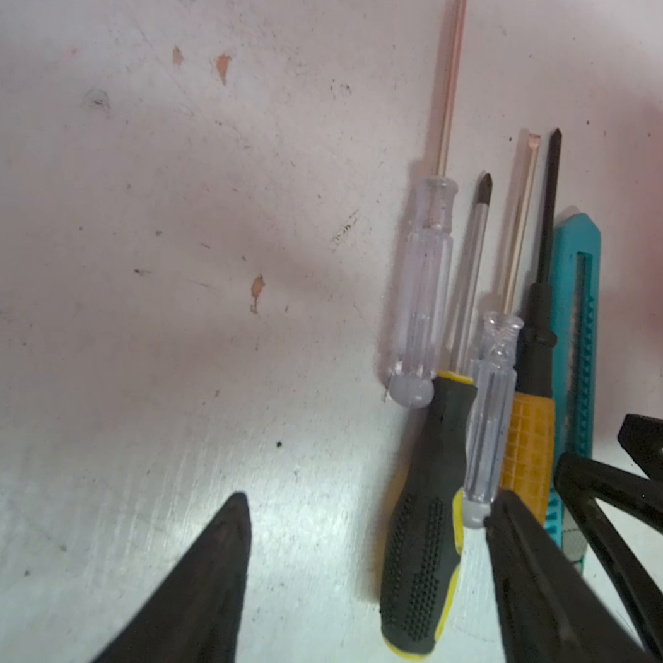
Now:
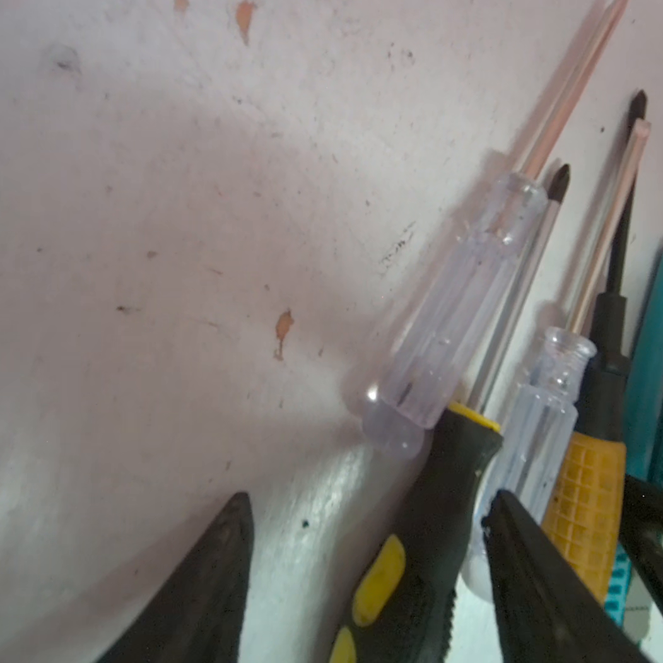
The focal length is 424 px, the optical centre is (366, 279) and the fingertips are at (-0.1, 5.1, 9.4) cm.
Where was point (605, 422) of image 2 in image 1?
[538, 383]
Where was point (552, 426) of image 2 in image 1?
[499, 389]
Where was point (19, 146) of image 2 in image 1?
[67, 158]
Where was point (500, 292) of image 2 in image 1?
[446, 275]
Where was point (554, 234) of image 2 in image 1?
[486, 233]
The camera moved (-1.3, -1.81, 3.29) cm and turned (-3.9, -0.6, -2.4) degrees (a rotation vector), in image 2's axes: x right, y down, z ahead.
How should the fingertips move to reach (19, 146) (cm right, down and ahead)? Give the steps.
In image 1: (67, 158)
Lens distortion: small
With the camera's turn undone = (67, 158) rotated by (3.9, 0.6, 2.4) degrees = (73, 114)
Parallax in x = 73 - 19 = 54 px
Pixels from centre = 73 - 366 = -293 px
Depth = (focal length * move right - pixels from centre * move ahead) / parallax = (424 * (-1.3) - (-293) * 3.29) / 54 = (-551.2 - (-963.97)) / 54 = 412.77 / 54 = 7.6 cm
Right of the camera ~ -6.3 cm
Down from the camera ~ -2.2 cm
From the fingertips = (right, down, depth) - fingertips = (-6.3, -2.2, 7.6) - (-0.1, 5.1, 9.4) = (-6.2, -7.3, -1.8) cm
Between the fingers? no
